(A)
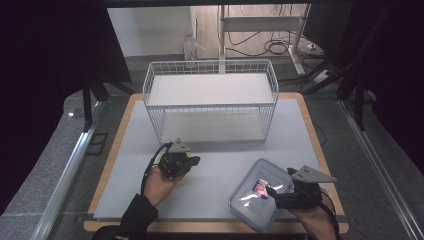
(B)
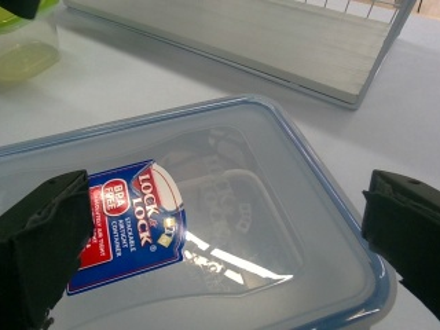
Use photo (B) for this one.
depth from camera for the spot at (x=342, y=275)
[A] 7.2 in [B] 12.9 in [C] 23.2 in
A

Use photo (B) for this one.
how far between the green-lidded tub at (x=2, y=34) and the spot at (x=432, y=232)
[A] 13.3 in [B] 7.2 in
A

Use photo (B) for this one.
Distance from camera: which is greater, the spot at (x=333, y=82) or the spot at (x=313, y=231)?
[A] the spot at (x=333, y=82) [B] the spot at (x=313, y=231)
A

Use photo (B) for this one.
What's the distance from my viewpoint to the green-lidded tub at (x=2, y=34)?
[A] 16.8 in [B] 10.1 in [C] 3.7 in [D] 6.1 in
B

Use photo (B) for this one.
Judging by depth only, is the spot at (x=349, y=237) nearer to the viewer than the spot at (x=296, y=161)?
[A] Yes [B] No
A

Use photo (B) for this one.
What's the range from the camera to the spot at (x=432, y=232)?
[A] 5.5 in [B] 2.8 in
B

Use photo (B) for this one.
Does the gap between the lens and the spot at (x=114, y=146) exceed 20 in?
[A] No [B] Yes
A

